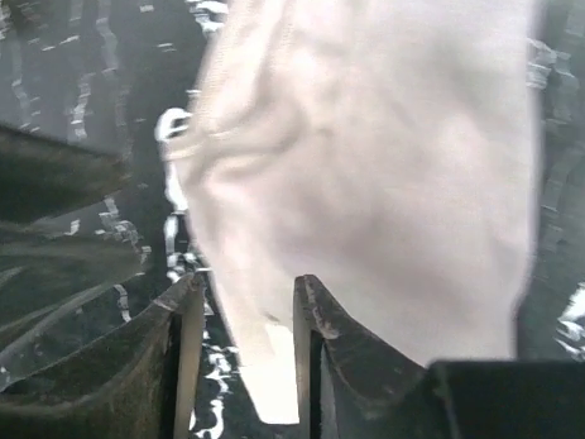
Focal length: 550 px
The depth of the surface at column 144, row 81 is 25.6 centimetres.
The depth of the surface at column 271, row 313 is 25.8 centimetres.
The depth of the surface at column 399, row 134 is 21.5 centimetres.
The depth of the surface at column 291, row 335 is 25.8 centimetres.
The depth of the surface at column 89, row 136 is 28.1 centimetres.
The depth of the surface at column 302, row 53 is 22.2 centimetres.
